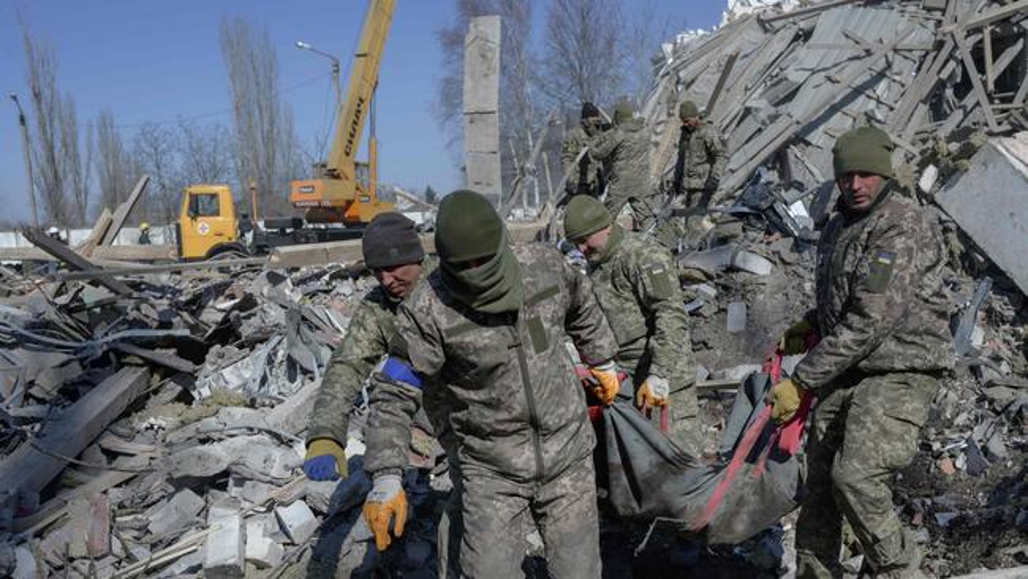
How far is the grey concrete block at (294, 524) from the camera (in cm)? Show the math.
Edge pixels: (279, 505), (304, 542)
Physical size ≈ 25.2 cm
Size in pixels = √((304 - 279)² + (542 - 505)²) = 45 px
Focal length ≈ 770 px
Distance from the camera = focal length · physical size / size in pixels = 770 · 25.2 / 45 = 431.2 cm
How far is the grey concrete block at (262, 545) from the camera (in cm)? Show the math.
Edge pixels: (264, 515), (264, 568)
Physical size ≈ 29.0 cm
Size in pixels = 568 - 515 = 53 px
Distance from the camera = focal length · physical size / size in pixels = 770 · 29.0 / 53 = 421.3 cm
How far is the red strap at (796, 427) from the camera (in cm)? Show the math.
Edge pixels: (805, 393), (790, 454)
Physical size ≈ 26.9 cm
Size in pixels = √((805 - 790)² + (454 - 393)²) = 63 px
Distance from the camera = focal length · physical size / size in pixels = 770 · 26.9 / 63 = 328.8 cm
